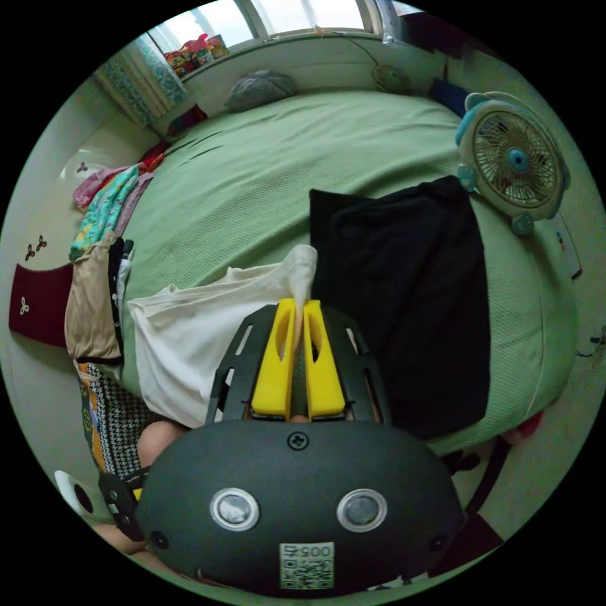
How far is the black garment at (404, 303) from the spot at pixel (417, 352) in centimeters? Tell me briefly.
Straight line: 6.9 cm.
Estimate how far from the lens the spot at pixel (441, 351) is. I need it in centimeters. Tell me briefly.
Looks like 19.3 cm.
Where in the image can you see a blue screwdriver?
There isn't a blue screwdriver in this view.
